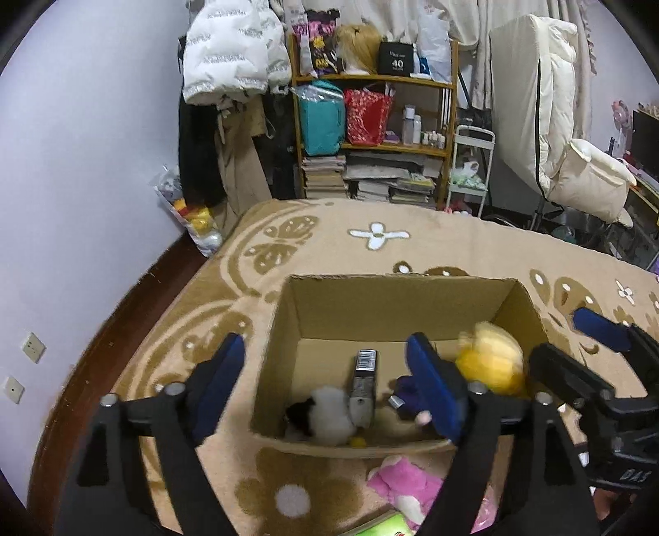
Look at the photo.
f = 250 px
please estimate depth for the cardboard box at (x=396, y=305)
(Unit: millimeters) Approx. 248 mm
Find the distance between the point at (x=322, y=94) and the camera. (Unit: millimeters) Approx. 864 mm
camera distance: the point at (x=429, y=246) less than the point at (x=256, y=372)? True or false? False
